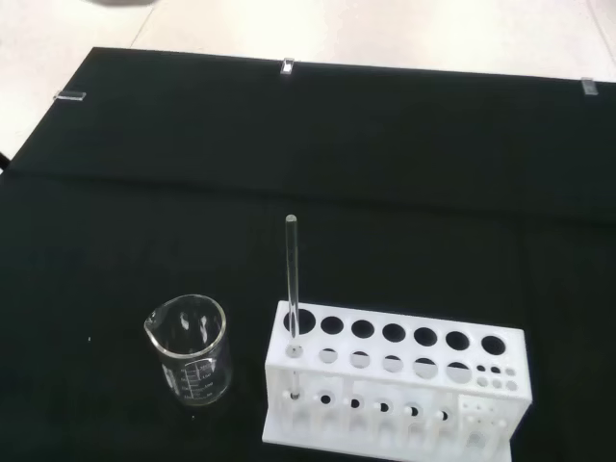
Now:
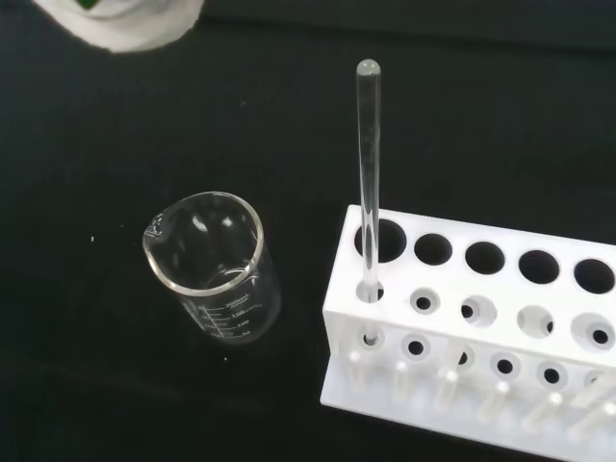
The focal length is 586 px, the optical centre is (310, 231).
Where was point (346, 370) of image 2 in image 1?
[280, 417]
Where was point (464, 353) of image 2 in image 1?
[357, 400]
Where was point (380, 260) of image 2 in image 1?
[300, 332]
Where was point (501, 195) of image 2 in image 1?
[378, 299]
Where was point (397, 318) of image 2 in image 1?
[312, 365]
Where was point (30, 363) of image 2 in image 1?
[45, 429]
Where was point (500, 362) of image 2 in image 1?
[380, 405]
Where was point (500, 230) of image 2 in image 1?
[371, 312]
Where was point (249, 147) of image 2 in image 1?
[205, 271]
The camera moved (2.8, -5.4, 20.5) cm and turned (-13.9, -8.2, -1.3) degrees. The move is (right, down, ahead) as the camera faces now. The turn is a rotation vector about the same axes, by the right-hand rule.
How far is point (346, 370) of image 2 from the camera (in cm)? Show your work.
Same point in image 1: (280, 417)
Lens distortion: small
Corrected for the turn = (280, 417) rotated by (13.9, 8.2, 1.3) degrees = (361, 269)
Parallax in y = 269 − 370 = -101 px
Pixels from centre = 269 − 231 = 38 px
Depth = (focal length × move down − pixels from centre × move ahead) ÷ parallax = (586 × (-5.4) − 38 × 20.5) ÷ (-101) = (-3164.4 − 779) ÷ (-101) = -3943.4 ÷ (-101) = 39.0 cm
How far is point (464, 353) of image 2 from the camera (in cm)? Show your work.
Same point in image 1: (357, 400)
Lens distortion: small
Corrected for the turn = (357, 400) rotated by (13.9, 8.2, 1.3) degrees = (438, 257)
Parallax in y = 257 − 353 = -96 px
Pixels from centre = 257 − 231 = 26 px
Depth = (focal length × move down − pixels from centre × move ahead) ÷ parallax = (586 × (-5.4) − 26 × 20.5) ÷ (-96) = (-3164.4 − 533) ÷ (-96) = -3697.4 ÷ (-96) = 38.5 cm
